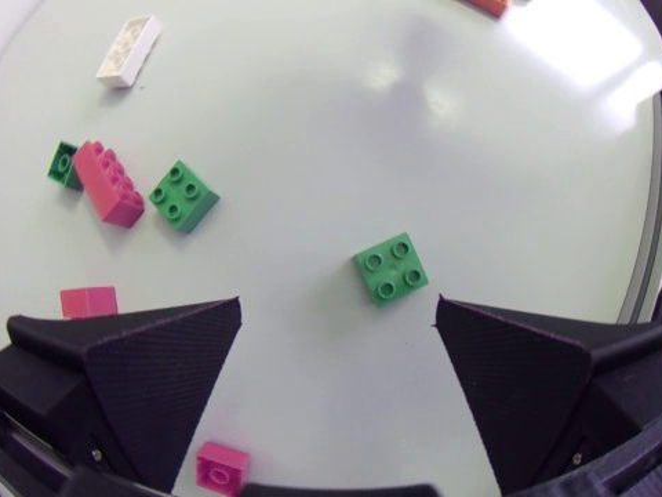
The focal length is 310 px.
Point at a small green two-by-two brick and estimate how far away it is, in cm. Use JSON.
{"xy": [392, 267], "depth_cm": 16.3}
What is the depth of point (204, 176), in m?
0.189
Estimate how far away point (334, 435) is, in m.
0.166
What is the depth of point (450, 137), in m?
0.194
